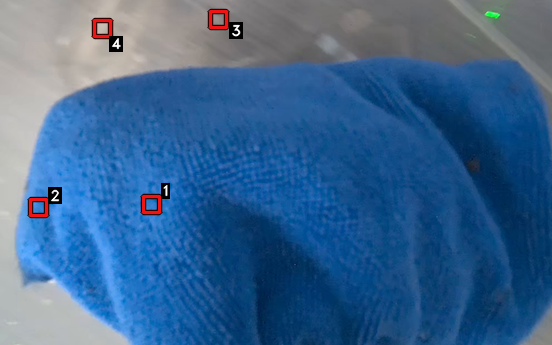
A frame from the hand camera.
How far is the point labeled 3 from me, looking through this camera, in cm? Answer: roughly 13.7 centimetres
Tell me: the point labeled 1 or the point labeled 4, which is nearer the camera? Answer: the point labeled 1
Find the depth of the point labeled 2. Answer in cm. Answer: roughly 7.1 centimetres
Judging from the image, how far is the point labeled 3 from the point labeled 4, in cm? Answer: roughly 5.0 centimetres
